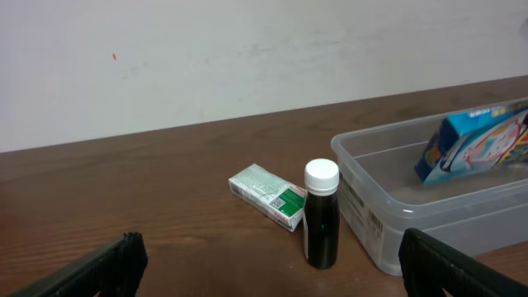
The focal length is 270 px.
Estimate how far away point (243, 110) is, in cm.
61.6
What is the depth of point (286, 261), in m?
0.28
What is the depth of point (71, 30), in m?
0.49
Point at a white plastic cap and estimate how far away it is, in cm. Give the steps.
Location: (322, 172)
Opposite edges: (321, 158), (321, 195)
Size in the image = 195 − 158 = 37 px
True size ≈ 3.2 cm
Distance = focal length × true size / size in the image = 270 × 3.2 / 37 = 23.4 cm
